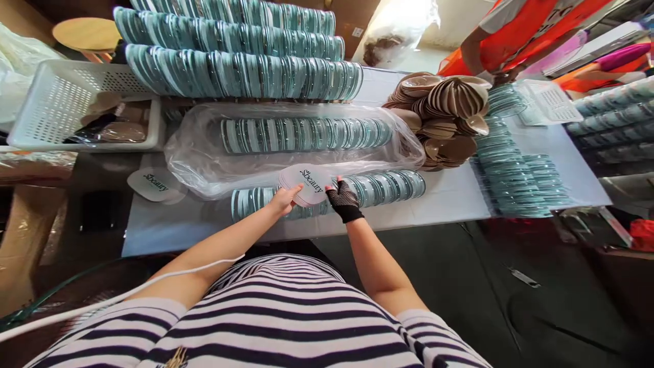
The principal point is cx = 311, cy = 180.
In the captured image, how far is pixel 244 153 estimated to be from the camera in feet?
2.001

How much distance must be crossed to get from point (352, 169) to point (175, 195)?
619 millimetres

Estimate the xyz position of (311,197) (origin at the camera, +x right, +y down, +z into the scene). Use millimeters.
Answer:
(-1, 62, 449)

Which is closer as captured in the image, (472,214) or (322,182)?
(322,182)

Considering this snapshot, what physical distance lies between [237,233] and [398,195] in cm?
54.4

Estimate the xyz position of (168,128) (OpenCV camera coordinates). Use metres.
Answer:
(-0.540, -0.261, 0.607)

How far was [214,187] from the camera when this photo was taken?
535 millimetres

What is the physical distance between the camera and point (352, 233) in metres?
0.370

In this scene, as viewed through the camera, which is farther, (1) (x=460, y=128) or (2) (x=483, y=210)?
(2) (x=483, y=210)

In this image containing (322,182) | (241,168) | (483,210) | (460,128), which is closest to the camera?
(322,182)

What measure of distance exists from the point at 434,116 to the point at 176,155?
38.65 inches

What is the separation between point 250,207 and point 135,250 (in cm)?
35.1

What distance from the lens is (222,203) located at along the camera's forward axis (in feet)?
1.949

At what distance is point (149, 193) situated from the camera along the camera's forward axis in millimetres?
533

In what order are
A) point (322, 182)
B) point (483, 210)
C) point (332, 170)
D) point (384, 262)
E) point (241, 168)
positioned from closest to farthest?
point (384, 262), point (322, 182), point (332, 170), point (241, 168), point (483, 210)

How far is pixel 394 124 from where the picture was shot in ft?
2.088

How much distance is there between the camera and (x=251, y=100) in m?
0.567

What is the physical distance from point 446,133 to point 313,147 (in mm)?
588

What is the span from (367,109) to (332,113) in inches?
5.45

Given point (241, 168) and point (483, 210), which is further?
point (483, 210)

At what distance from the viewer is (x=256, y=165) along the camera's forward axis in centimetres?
61.5

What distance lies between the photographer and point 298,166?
17.82 inches

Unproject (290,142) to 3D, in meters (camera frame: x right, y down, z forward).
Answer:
(-0.077, -0.192, 0.606)
